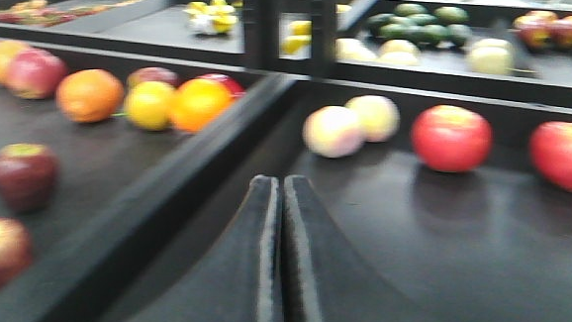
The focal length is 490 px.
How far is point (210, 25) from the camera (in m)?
1.404
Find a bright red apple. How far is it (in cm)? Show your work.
Position in the image: (37, 71)
Endpoints: (19, 96), (49, 53)
Apparent span = √((49 − 19)² + (96 − 53)²) = 52 px
Physical span ≈ 9.7 cm
Distance = focal length × physical span / apparent span = 490 × 9.7 / 52 = 91.4 cm
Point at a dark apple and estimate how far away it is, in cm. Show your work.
Position in the image: (150, 73)
Endpoints: (128, 77), (178, 76)
Apparent span = √((178 − 128)² + (77 − 76)²) = 50 px
Physical span ≈ 9.1 cm
Distance = focal length × physical span / apparent span = 490 × 9.1 / 50 = 89.2 cm
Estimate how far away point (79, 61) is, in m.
1.033
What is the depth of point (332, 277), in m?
0.075
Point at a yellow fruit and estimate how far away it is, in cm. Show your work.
Position in the image: (146, 105)
Endpoints: (144, 128), (151, 81)
Apparent span = √((151 − 144)² + (128 − 81)²) = 48 px
Physical span ≈ 7.8 cm
Distance = focal length × physical span / apparent span = 490 × 7.8 / 48 = 79.6 cm
